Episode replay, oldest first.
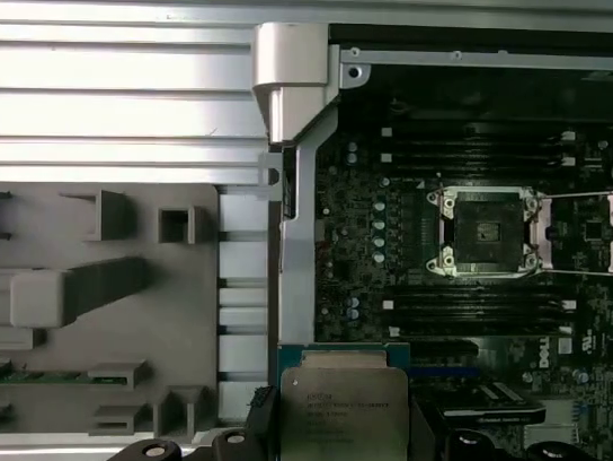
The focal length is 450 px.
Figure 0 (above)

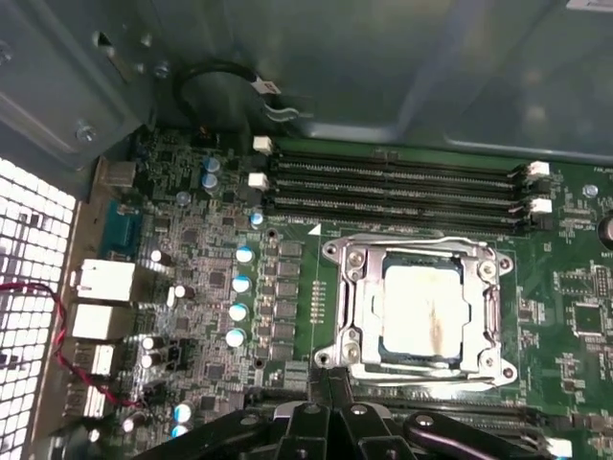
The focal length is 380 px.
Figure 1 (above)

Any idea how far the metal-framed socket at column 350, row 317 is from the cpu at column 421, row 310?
Around 3.7 centimeters
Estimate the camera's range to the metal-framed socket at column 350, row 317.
Around 19.3 centimeters
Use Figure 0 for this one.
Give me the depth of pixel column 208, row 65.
Around 37.8 centimeters
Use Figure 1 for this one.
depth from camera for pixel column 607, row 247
Around 21.0 centimeters
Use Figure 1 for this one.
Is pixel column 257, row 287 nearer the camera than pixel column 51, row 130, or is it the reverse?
Pixel column 51, row 130
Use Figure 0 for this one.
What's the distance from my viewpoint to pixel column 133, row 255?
Around 37.3 centimeters
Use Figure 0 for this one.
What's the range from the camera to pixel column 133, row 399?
Around 37.3 centimeters
